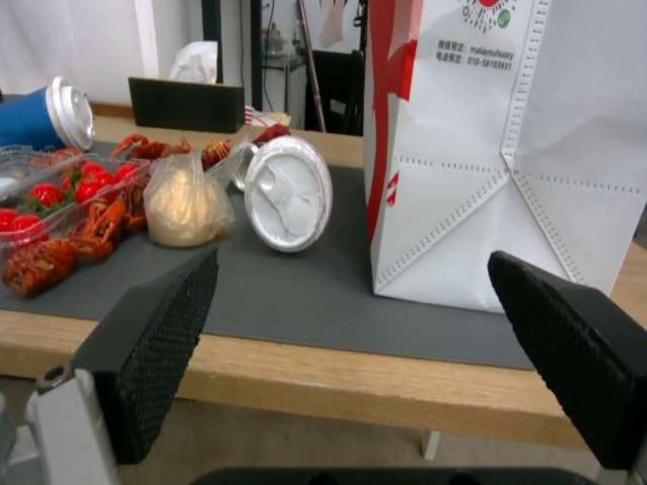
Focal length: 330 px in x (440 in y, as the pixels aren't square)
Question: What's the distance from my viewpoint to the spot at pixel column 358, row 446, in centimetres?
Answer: It's roughly 108.7 centimetres from the lens.

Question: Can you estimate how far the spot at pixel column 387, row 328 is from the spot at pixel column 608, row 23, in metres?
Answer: Looks like 0.216 metres.

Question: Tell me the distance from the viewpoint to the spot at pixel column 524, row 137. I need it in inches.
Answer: 9.6 inches, roughly.

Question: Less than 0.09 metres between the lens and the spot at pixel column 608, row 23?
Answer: Nope

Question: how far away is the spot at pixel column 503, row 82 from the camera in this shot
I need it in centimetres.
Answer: Roughly 23.4 centimetres from the viewpoint.

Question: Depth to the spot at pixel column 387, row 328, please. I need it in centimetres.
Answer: I'd estimate 26.8 centimetres.

